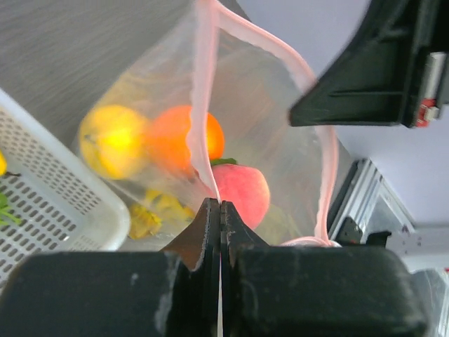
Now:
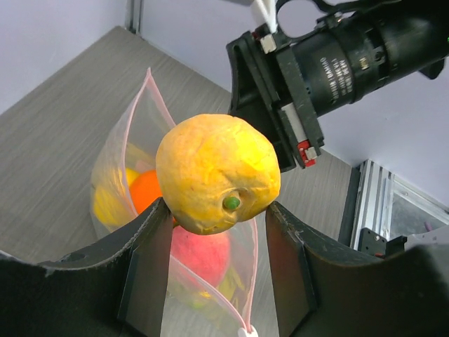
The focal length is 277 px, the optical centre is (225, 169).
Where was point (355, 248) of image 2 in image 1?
[335, 231]
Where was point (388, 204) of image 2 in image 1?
[372, 203]
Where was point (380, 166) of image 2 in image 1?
[376, 168]
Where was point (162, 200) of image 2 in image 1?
on the gripper
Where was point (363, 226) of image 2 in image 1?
[348, 214]
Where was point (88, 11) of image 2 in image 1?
out of view
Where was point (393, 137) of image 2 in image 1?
[400, 145]
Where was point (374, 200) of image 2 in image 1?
[363, 195]
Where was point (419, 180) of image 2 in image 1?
[402, 191]
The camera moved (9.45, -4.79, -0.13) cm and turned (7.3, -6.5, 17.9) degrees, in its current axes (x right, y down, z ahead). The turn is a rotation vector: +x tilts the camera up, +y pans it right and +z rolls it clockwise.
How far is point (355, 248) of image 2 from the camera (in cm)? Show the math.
In image 1: (335, 231)
Lens distortion: small
Without the rotation = (335, 231) rotated by (-7.3, 6.5, -17.9) degrees = (398, 228)
Parallax in x = 398 − 355 = 43 px
Pixels from centre = 398 − 225 = 173 px
Depth = (focal length × move right − pixels from centre × move ahead) ÷ parallax = (277 × 9.45 − 173 × (-0.13)) ÷ 43 = (2617.65 − (-22.49)) ÷ 43 = 2640.14 ÷ 43 = 61.4 cm
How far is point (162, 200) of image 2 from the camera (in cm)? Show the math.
In image 1: it moves with the camera, so can't triangulate
Depth by eye ≈ 13.5 cm
